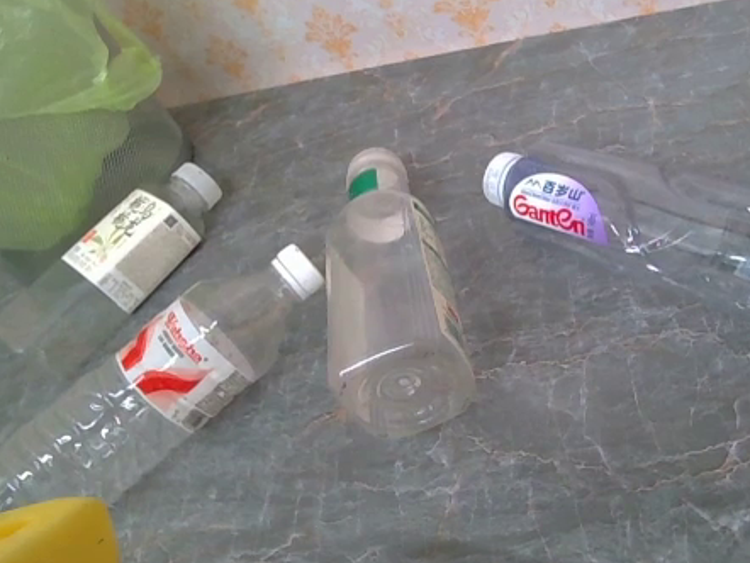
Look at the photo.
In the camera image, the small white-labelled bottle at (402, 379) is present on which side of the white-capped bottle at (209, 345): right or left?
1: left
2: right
2
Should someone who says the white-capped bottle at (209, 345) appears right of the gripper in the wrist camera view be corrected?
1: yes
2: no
1
